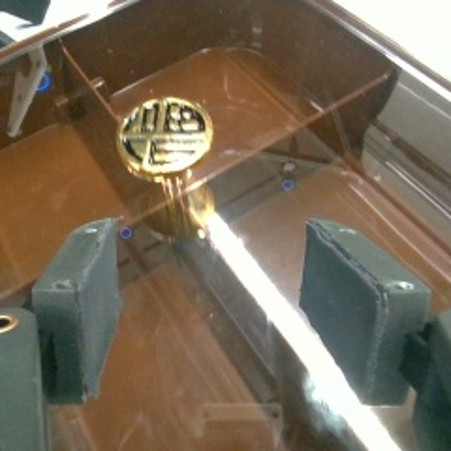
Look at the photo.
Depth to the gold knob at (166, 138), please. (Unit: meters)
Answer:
0.134 meters
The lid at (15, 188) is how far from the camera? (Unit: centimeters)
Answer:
24.0 centimeters
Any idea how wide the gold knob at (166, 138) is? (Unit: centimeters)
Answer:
3.2 centimeters
